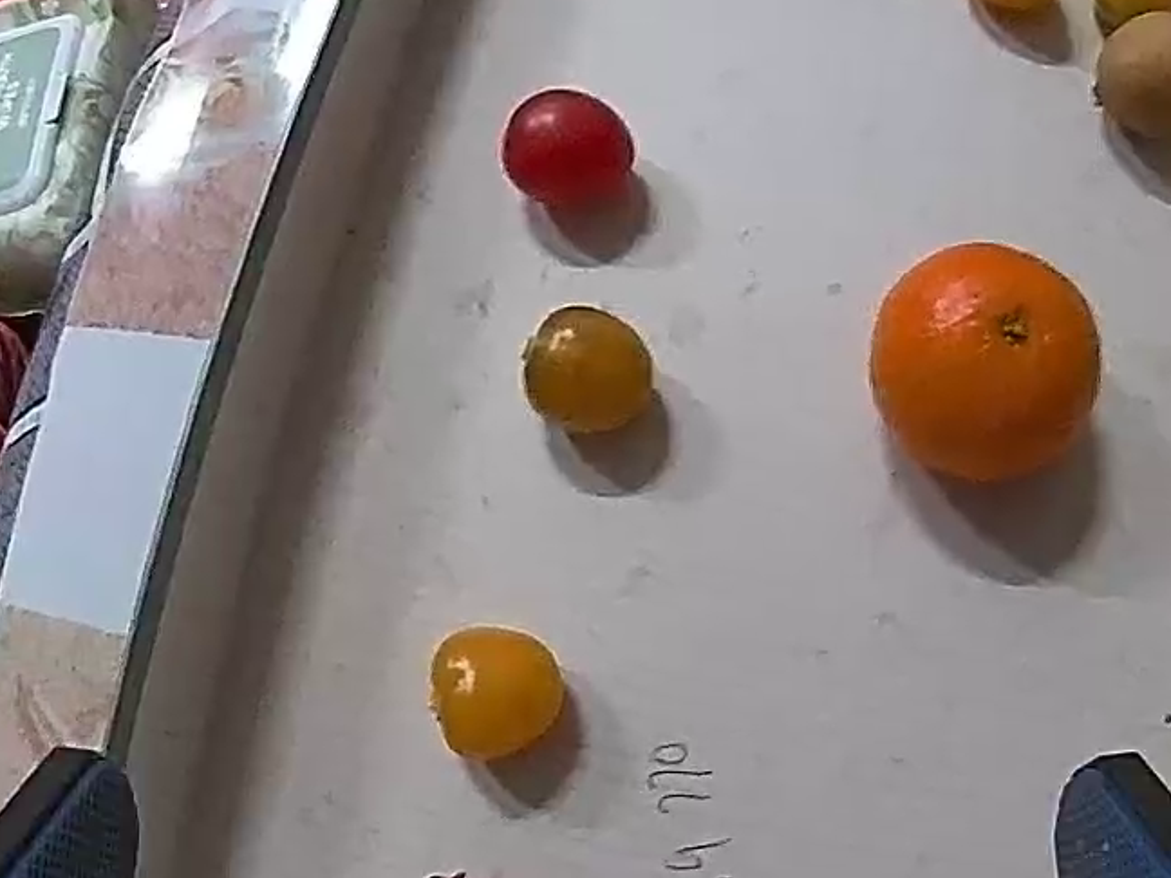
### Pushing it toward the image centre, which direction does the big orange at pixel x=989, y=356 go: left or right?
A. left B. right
A

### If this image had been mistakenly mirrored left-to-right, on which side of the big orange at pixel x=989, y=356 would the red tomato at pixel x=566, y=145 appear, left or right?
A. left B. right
B

